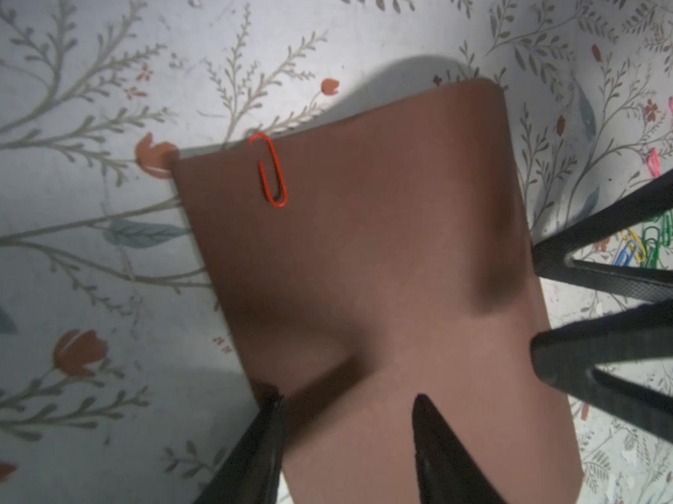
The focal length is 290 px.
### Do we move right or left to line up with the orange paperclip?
left

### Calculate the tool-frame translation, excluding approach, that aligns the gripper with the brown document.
1.3 centimeters right / 2.2 centimeters up

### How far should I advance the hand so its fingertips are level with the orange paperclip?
3.5 centimeters

